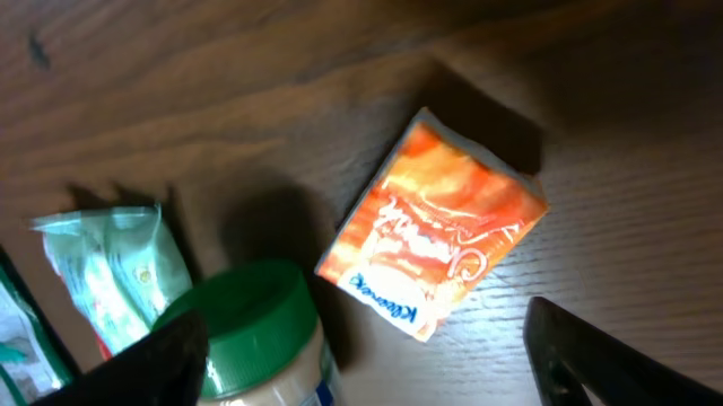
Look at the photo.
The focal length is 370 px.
How wide is the orange pack at pixel (x=435, y=236), so I know how far to open the claw? Tell me briefly.
About 5.3cm, judging by the image.
Depth-wise, the orange pack at pixel (x=435, y=236) or the teal pack at pixel (x=107, y=271): which comes first? Tell me briefly.
The orange pack is nearer the lens.
